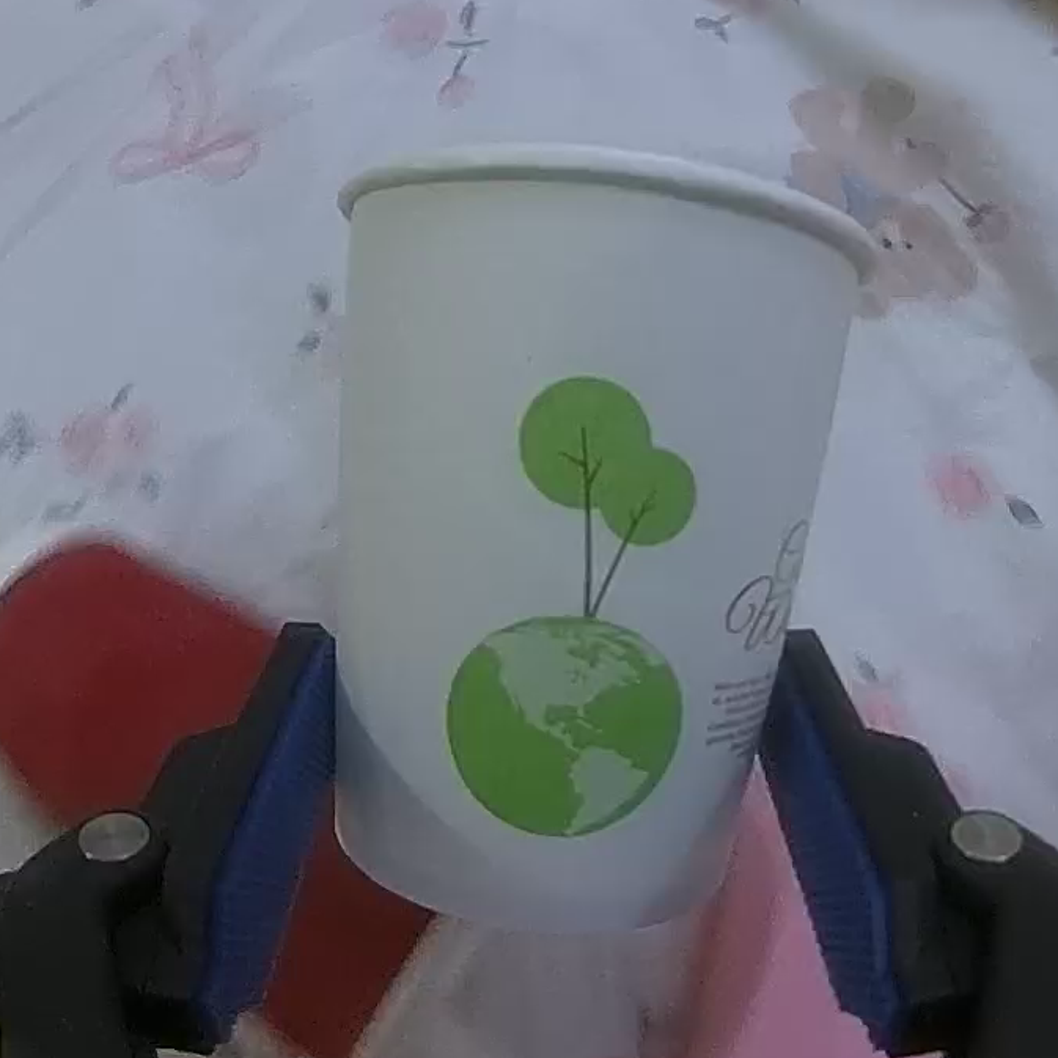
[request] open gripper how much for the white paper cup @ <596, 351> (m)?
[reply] around 0.050 m
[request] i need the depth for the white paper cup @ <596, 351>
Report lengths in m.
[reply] around 0.090 m
